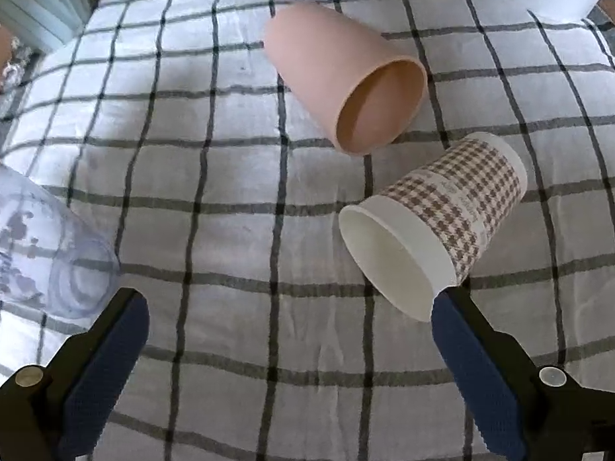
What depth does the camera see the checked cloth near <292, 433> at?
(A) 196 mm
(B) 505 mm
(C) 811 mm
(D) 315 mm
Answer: A
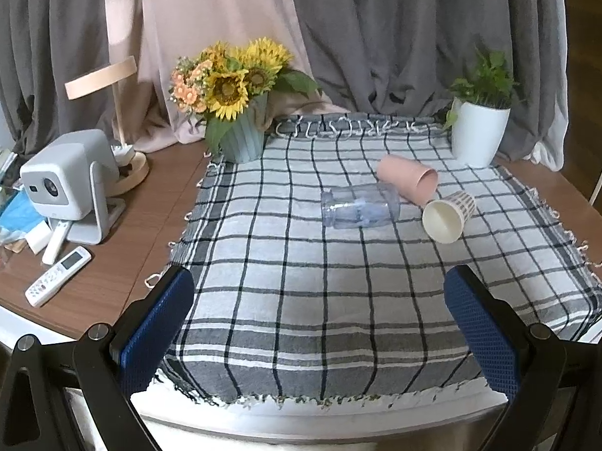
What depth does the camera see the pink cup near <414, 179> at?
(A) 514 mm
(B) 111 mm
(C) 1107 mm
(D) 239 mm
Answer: A
